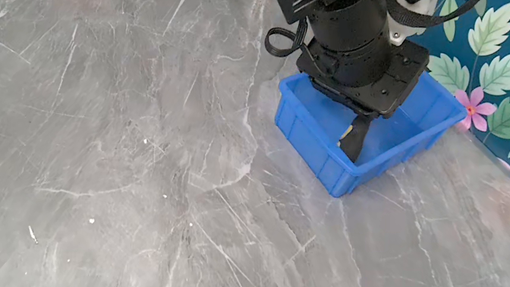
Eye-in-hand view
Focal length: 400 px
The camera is 34.9 cm above the work surface.
